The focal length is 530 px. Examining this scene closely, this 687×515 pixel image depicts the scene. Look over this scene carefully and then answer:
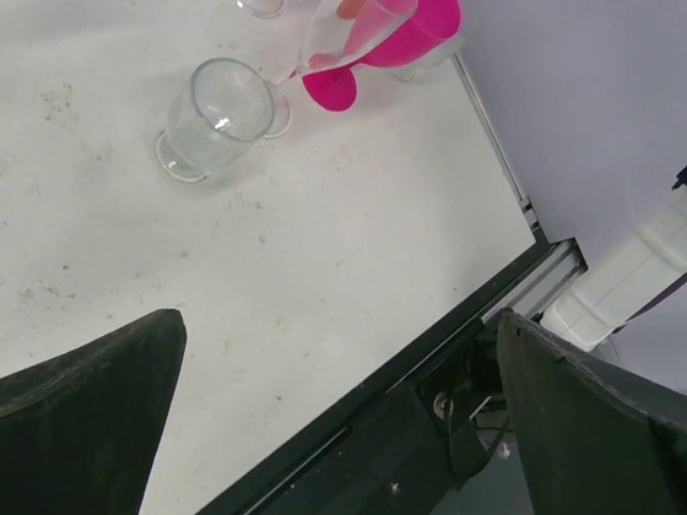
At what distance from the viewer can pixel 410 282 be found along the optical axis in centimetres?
61.6

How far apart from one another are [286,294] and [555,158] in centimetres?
48.8

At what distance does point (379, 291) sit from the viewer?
58.8 centimetres

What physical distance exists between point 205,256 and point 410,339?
249 millimetres

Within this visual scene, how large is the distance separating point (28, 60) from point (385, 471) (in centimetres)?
49.2

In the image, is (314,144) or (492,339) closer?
(314,144)

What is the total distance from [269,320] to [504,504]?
0.369 meters

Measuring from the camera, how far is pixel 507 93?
31.11 inches

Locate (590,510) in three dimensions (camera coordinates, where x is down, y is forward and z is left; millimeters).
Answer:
(43, 88, -42)

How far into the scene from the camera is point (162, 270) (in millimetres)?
459

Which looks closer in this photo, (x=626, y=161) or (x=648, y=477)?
(x=648, y=477)

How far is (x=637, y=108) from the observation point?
2.216 feet

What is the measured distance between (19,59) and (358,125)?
339 millimetres

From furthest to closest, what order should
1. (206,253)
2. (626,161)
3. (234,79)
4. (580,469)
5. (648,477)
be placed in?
(626,161) > (206,253) > (234,79) > (580,469) > (648,477)

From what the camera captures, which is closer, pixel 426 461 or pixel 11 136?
pixel 11 136

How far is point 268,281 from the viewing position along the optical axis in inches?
20.21

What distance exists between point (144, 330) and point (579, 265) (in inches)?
32.20

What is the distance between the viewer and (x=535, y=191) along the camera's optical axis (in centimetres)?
82.4

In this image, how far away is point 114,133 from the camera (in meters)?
0.461

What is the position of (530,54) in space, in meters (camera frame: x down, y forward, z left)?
(-0.287, 0.743, -0.265)

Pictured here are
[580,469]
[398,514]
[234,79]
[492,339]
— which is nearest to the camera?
[580,469]

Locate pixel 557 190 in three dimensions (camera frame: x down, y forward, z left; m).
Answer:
(-0.101, 0.798, -0.326)

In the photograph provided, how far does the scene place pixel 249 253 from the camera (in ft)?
1.668
